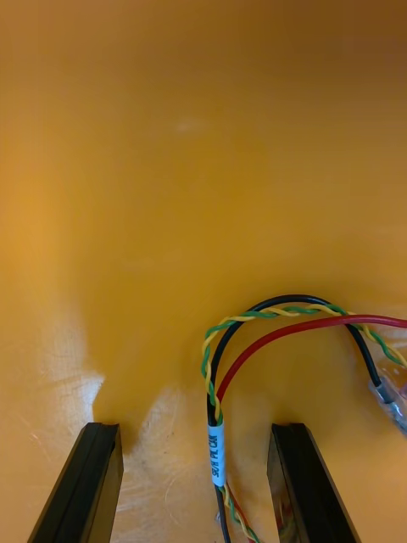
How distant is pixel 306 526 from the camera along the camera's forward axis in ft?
0.224

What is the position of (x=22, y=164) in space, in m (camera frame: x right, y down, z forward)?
(-0.042, -0.026, 0.080)

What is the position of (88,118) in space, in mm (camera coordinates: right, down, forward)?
(-25, -35, 76)

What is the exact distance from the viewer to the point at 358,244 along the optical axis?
0.265 feet

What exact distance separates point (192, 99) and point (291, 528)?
10.0cm

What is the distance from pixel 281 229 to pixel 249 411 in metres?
0.054

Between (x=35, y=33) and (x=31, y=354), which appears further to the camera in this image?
(x=31, y=354)

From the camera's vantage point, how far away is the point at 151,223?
8.3cm

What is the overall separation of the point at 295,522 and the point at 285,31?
0.105 meters

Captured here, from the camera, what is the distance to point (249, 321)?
89 millimetres

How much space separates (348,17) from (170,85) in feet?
0.126

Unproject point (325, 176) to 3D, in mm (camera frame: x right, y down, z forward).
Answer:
(30, -22, 76)

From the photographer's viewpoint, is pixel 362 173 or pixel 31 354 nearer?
pixel 362 173

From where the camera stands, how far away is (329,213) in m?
0.079

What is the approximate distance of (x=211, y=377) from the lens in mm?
90

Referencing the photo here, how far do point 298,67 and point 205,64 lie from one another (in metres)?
0.020

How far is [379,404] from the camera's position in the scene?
9.4 centimetres

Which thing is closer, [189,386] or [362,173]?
[362,173]

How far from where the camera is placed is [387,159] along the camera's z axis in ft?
0.244

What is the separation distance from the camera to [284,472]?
8.2 centimetres

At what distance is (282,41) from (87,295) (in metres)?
0.075
